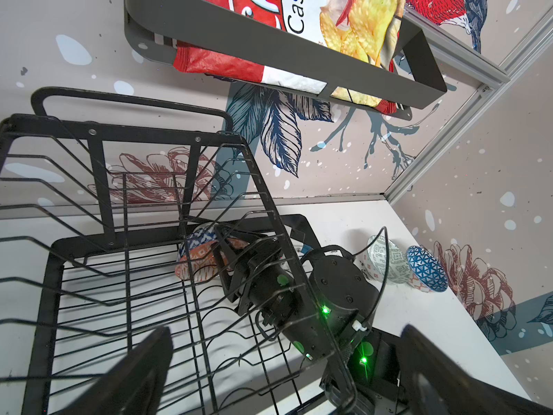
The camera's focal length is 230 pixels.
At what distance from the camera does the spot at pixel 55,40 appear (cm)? ~28.1 cm
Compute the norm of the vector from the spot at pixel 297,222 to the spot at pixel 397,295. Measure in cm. ~30.7 cm
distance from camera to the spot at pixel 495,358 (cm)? ~54.8 cm
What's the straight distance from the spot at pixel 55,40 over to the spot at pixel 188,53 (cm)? ~21.3 cm
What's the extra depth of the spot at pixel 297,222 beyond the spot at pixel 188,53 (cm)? ~31.2 cm
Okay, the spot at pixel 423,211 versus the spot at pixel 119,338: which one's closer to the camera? The spot at pixel 119,338
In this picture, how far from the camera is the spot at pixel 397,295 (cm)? ~56.3 cm
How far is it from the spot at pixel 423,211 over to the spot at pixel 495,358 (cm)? ~39.4 cm
